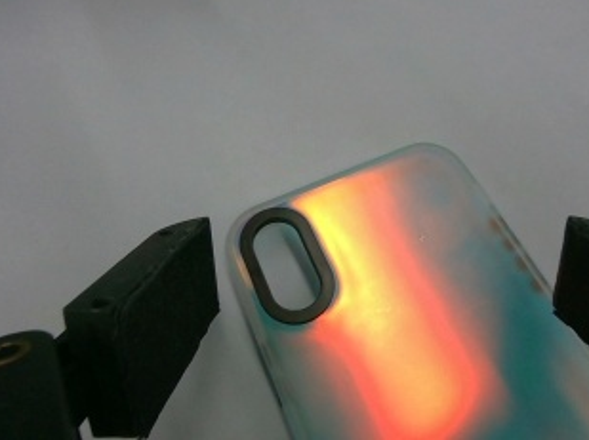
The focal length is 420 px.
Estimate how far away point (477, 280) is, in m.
0.119
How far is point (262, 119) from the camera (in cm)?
14.1
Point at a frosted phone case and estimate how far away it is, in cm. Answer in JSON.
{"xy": [427, 351], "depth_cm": 11.0}
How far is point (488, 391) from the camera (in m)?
0.107
